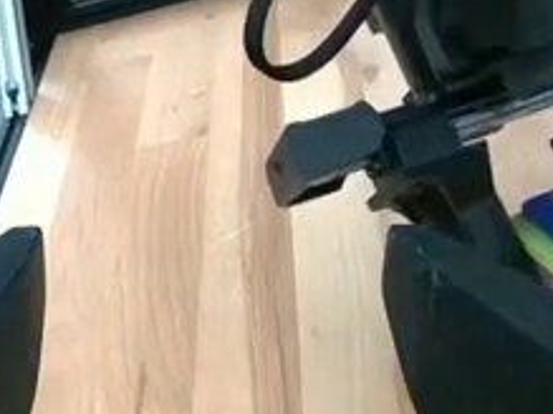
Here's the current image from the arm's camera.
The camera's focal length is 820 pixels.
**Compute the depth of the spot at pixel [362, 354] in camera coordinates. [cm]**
That's 34.8 cm.

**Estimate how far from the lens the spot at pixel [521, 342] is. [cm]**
It's 8.1 cm away.

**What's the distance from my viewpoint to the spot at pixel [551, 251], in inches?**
Close to 11.4 in.

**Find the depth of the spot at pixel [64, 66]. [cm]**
59.3 cm or so.

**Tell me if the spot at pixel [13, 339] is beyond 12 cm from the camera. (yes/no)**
no

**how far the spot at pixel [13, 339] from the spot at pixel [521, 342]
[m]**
I'd say 0.050 m.

